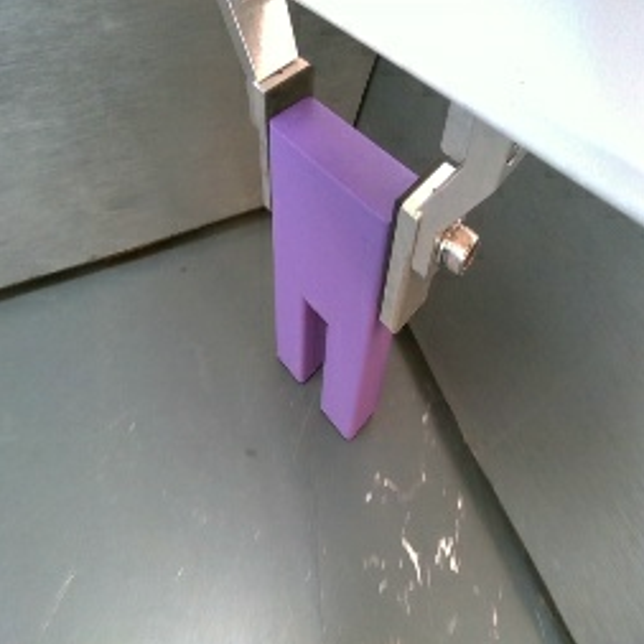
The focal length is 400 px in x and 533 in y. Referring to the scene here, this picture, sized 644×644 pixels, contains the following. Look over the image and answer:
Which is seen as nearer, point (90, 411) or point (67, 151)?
point (90, 411)

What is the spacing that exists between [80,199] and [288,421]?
15.4 centimetres

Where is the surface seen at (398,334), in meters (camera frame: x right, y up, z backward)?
(0.043, -0.005, -0.224)

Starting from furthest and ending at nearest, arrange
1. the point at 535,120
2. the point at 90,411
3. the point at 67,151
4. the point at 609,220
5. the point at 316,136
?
the point at 67,151 > the point at 90,411 > the point at 609,220 > the point at 316,136 > the point at 535,120

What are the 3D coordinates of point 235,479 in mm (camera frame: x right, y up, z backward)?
(-39, -54, -179)

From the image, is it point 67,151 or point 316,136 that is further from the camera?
point 67,151

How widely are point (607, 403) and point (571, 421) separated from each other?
0.51 inches

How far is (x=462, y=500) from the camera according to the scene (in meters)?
0.179

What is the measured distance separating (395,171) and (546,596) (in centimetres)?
14.1

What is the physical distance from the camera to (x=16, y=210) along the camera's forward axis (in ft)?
0.704

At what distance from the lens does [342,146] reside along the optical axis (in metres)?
0.134

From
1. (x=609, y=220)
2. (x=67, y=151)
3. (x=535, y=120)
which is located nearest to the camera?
(x=535, y=120)

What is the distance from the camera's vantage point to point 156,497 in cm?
17.3

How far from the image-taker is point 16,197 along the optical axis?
214 millimetres

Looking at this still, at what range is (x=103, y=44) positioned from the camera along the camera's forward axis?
21.9cm

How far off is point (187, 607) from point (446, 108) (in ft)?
0.734

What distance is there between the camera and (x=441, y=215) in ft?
0.350

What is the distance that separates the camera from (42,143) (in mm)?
215

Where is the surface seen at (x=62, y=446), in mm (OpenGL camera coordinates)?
(-122, -44, -182)

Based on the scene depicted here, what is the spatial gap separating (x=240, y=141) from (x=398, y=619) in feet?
0.693

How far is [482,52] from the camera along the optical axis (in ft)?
0.227

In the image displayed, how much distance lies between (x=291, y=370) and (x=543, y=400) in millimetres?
113
